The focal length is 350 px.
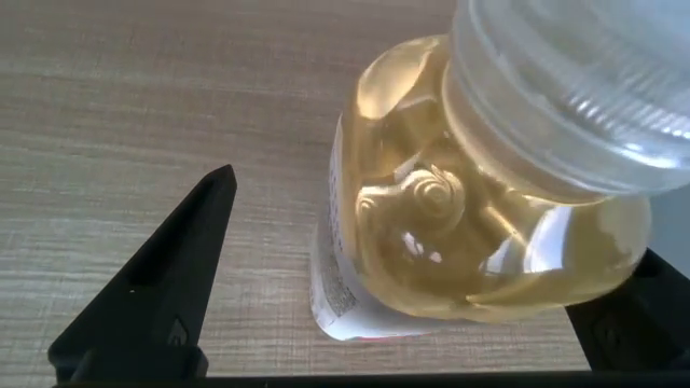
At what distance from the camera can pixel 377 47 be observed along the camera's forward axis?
271mm

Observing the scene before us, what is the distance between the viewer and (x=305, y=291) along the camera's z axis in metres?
0.192
